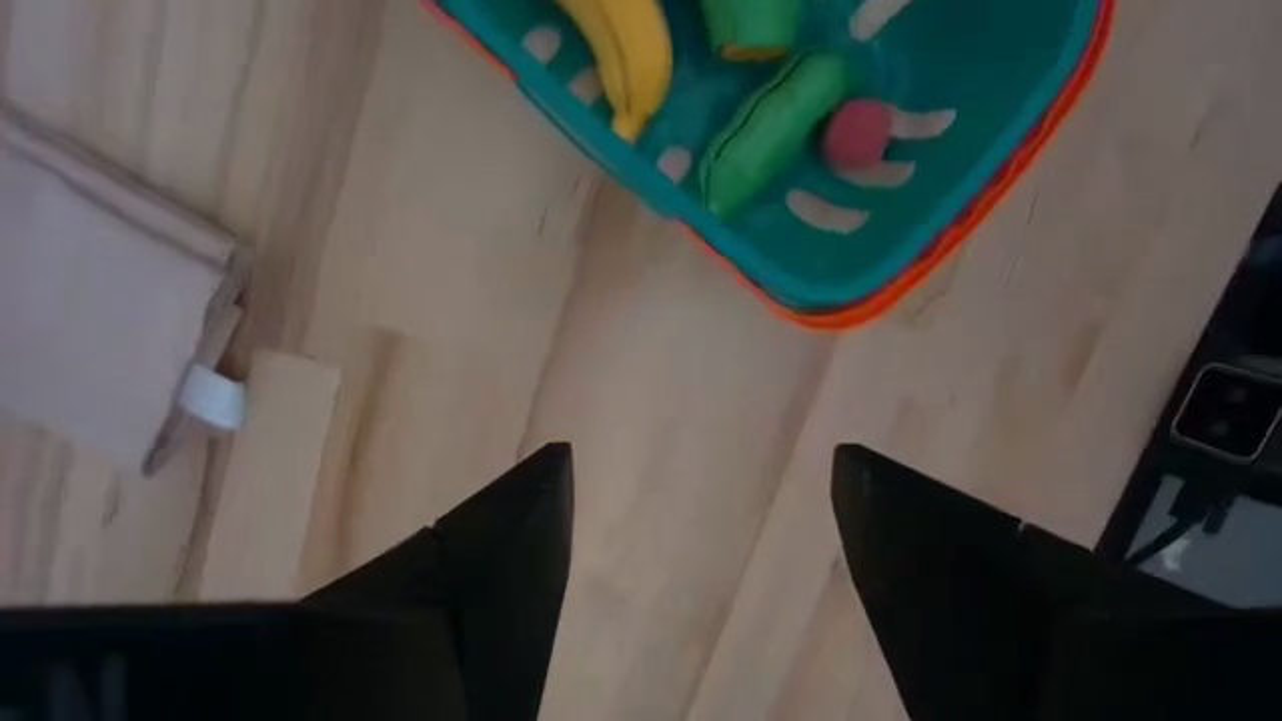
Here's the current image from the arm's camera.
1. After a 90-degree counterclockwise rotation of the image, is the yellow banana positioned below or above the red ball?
Below.
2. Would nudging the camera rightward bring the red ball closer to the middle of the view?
Yes.
